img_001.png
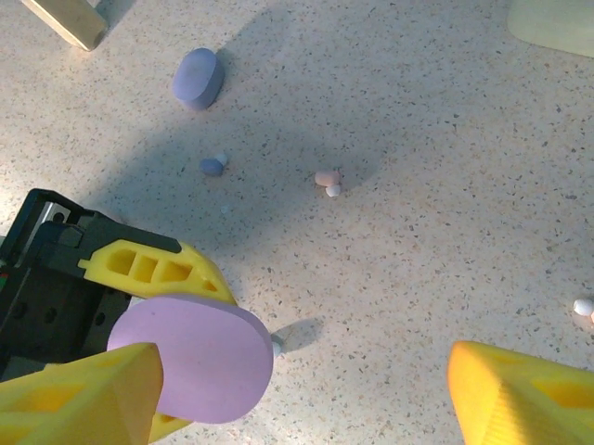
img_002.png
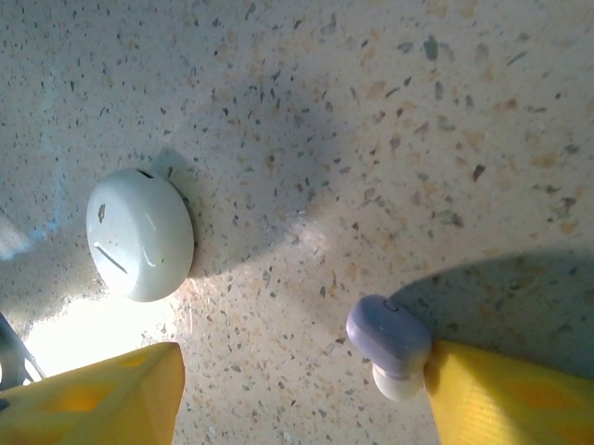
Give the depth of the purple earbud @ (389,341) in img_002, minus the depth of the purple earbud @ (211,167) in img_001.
-10.0 in.

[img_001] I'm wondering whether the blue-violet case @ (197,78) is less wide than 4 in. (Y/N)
Y.

